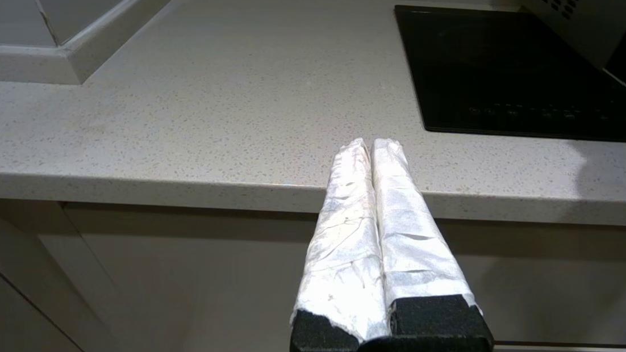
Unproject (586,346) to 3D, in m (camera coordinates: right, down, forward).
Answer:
(0.474, 0.296, 0.609)

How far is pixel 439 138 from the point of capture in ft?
1.41

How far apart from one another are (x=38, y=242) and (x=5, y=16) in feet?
0.94

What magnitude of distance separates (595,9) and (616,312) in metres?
0.46

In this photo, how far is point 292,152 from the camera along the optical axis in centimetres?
41.2

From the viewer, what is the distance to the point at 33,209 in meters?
0.46

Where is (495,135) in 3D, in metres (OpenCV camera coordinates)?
(0.221, -0.049, 0.435)

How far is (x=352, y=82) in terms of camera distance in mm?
518

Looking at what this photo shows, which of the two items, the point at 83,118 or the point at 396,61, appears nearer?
the point at 83,118

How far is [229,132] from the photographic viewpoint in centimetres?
43.8

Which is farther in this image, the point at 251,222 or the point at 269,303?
the point at 269,303

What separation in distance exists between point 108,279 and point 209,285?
0.499ft

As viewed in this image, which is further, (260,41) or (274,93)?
(260,41)

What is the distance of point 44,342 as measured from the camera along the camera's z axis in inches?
23.89

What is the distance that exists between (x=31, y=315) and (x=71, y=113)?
1.094 feet

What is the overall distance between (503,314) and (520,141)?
293mm

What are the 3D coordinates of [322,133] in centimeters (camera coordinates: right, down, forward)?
(1.2, -5.1, 43.6)

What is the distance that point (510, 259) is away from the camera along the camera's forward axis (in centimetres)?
46.2

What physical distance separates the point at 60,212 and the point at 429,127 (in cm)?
45.3

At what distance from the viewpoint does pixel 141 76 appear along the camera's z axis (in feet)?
1.74

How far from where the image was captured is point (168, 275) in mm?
530
